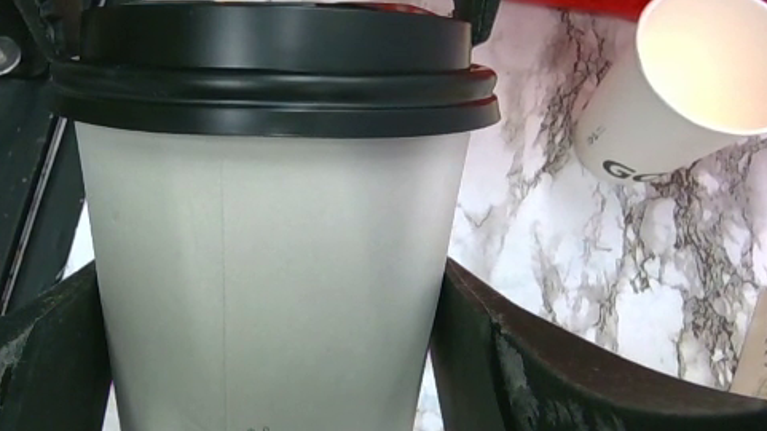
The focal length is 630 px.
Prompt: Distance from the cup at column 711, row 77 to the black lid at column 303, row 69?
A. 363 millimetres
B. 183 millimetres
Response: A

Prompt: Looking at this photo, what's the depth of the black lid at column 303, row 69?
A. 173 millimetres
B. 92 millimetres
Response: B

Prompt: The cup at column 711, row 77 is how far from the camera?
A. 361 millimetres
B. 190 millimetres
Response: A

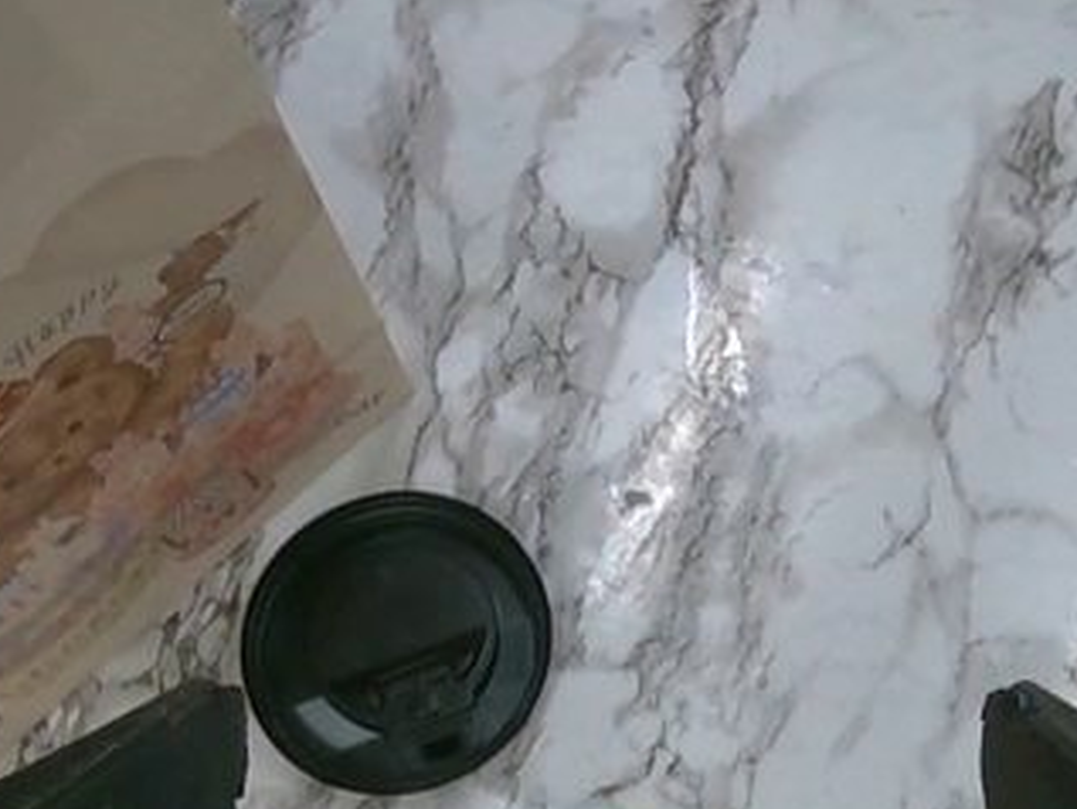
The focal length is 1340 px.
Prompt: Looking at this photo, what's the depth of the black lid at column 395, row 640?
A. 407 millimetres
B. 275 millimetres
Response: A

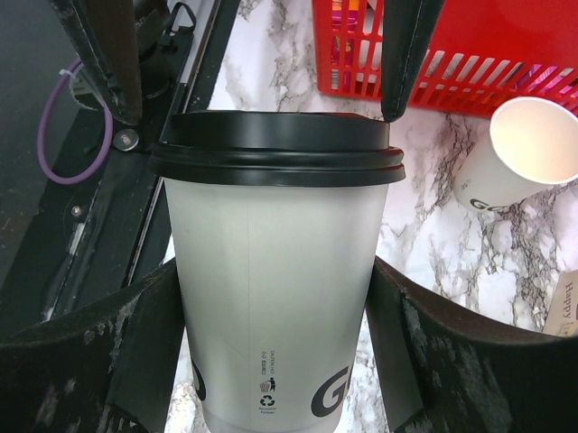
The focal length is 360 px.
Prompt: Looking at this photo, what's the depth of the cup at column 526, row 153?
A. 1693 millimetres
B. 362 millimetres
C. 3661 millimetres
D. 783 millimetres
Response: B

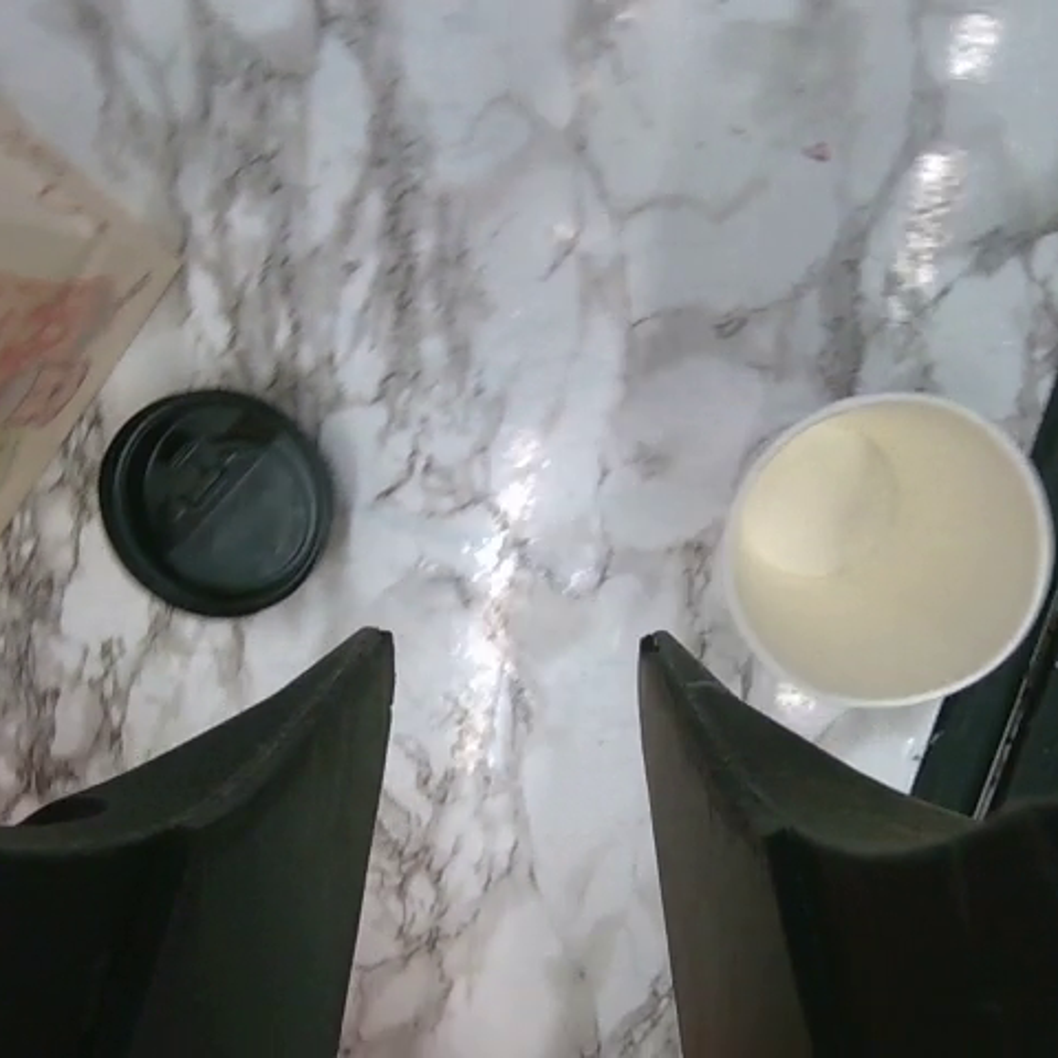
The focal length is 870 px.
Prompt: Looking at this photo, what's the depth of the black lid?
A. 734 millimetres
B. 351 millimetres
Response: B

